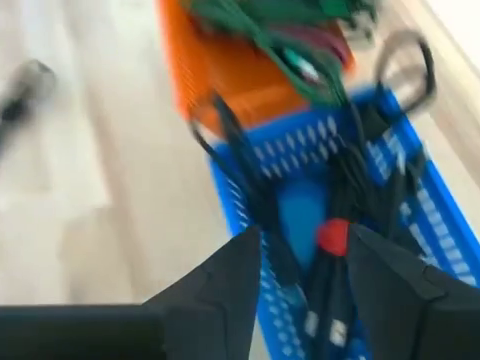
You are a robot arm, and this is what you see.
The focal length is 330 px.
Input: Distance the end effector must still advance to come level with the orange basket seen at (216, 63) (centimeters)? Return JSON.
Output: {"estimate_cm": 19.7}
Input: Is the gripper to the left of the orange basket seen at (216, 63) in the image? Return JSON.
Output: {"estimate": false}
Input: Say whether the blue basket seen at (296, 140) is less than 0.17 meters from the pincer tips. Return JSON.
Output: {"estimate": true}
